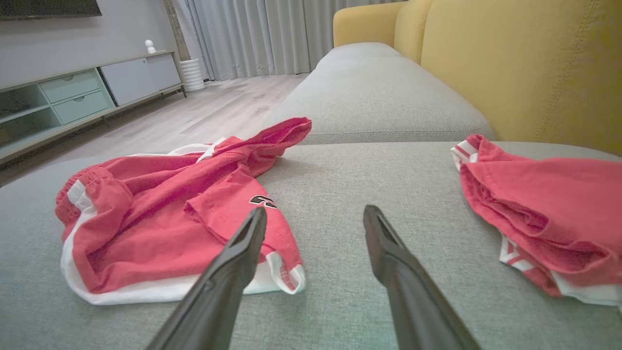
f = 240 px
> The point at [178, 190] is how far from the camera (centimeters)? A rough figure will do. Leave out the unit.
23
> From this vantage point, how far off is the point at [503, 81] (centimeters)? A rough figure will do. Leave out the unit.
50
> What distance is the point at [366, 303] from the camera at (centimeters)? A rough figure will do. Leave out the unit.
15
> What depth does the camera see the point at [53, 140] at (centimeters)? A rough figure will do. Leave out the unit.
171
